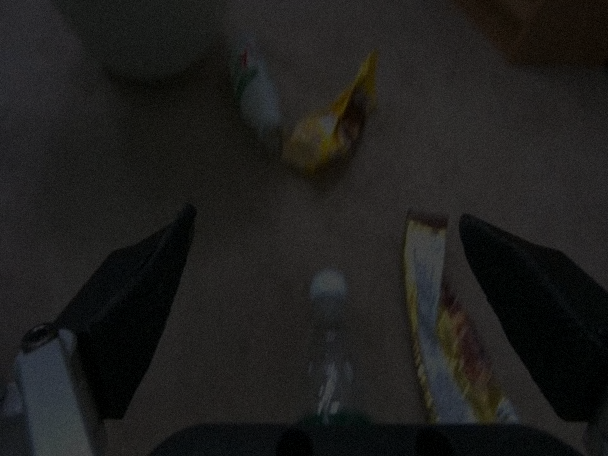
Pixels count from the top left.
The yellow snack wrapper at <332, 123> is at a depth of 34.9 cm.
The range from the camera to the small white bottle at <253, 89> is 35.1 cm.
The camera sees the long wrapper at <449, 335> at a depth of 24.0 cm.
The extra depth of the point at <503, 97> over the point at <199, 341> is 28.5 cm.
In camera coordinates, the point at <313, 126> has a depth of 33.5 cm.
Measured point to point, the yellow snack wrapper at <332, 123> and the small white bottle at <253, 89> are 9.4 cm apart.
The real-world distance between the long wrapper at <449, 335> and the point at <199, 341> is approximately 18.8 cm.
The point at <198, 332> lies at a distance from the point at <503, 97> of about 53.8 cm.
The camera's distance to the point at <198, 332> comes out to 22.0 cm.
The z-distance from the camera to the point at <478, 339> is 24.3 cm.
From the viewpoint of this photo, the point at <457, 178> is 36.9 cm away.
